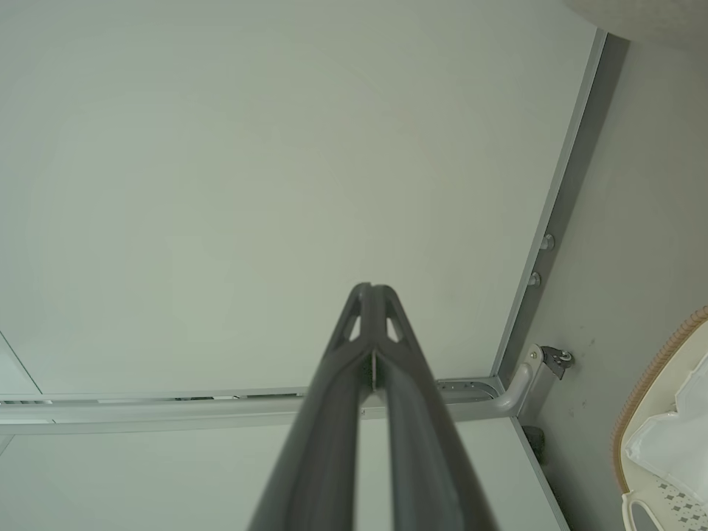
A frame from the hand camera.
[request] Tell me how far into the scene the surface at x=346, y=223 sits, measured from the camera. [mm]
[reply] ~696 mm.
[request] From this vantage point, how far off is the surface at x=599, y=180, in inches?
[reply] ~25.9 in.
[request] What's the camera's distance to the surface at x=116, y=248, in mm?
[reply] ~682 mm.
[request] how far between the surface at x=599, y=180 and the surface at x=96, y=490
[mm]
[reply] ~1120 mm.
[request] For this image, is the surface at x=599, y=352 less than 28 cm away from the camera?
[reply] No.
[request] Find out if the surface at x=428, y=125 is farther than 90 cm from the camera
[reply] No.
